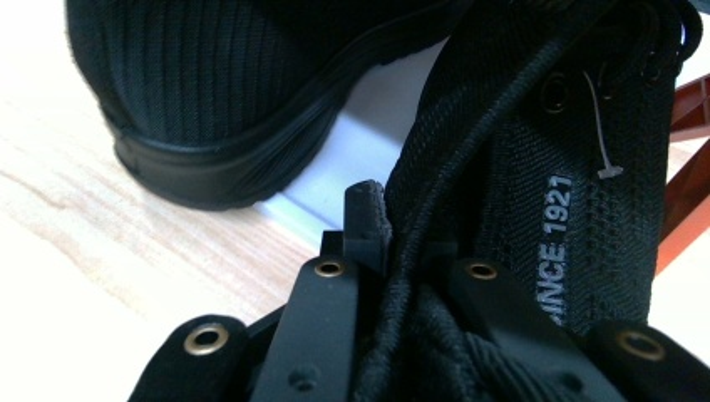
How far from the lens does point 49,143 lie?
0.641 ft

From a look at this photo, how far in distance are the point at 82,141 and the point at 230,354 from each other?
0.199 meters

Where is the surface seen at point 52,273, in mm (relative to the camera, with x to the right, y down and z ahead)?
(-135, 33, 162)

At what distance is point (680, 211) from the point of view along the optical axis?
11.9 cm

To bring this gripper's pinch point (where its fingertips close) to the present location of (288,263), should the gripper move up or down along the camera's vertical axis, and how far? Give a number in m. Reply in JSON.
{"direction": "down", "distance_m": 0.022}

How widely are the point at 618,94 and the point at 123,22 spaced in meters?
0.136

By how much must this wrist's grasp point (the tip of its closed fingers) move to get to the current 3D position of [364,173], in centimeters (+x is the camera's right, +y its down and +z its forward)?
(-0.4, -2.0, 6.6)

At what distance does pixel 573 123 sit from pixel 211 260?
14.9 centimetres

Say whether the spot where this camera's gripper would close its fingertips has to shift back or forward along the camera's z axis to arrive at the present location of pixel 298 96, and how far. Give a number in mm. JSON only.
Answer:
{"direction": "forward", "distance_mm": 38}

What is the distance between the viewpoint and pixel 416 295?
7.6 cm

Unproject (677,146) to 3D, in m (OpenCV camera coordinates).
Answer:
(0.177, -0.030, 0.198)

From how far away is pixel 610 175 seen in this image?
0.309 ft

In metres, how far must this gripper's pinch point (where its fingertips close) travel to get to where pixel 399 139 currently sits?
0.086

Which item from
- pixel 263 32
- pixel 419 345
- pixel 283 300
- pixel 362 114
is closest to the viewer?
pixel 419 345

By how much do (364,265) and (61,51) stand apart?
26.2 centimetres

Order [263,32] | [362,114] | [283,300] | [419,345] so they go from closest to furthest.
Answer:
[419,345]
[263,32]
[283,300]
[362,114]

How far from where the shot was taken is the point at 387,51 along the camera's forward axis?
20.1 cm

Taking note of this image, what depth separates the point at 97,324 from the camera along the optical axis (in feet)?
0.499

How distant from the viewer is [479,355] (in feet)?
0.178

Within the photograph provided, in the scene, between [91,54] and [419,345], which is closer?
[419,345]

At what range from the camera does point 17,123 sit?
20.2 centimetres

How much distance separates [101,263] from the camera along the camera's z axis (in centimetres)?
16.4

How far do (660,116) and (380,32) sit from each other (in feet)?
0.414

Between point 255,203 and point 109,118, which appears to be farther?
point 255,203

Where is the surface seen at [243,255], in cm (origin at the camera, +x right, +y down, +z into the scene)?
(-5.1, 2.5, 16.7)

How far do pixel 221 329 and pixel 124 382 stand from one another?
117 millimetres

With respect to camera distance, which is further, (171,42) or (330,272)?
(171,42)
